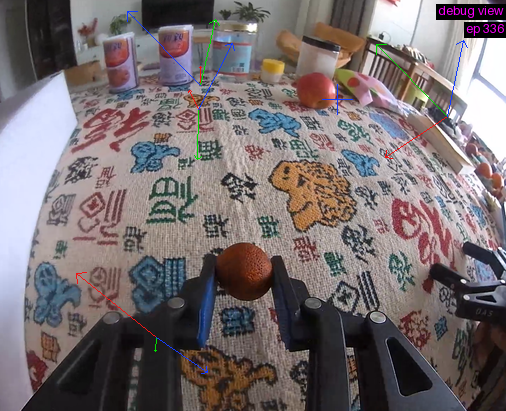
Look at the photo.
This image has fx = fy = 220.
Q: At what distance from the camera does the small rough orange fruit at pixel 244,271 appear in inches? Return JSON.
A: {"result_in": 4.0}
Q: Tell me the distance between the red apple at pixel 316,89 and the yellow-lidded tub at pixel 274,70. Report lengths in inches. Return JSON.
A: {"result_in": 5.0}
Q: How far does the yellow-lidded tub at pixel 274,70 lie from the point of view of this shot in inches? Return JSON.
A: {"result_in": 14.9}
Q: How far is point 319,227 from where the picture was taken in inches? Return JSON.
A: {"result_in": 7.4}
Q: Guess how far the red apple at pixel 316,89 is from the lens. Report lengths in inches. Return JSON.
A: {"result_in": 12.0}
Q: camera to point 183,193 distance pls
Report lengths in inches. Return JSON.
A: {"result_in": 7.6}
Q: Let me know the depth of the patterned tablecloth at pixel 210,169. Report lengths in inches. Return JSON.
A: {"result_in": 8.5}
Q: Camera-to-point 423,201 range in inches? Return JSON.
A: {"result_in": 9.3}
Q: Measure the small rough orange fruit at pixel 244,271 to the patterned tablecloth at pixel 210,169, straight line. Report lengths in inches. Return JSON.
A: {"result_in": 5.4}
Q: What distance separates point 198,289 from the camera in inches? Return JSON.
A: {"result_in": 3.3}
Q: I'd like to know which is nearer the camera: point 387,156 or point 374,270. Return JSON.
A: {"result": "point 374,270"}
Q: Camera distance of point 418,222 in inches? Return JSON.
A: {"result_in": 8.2}
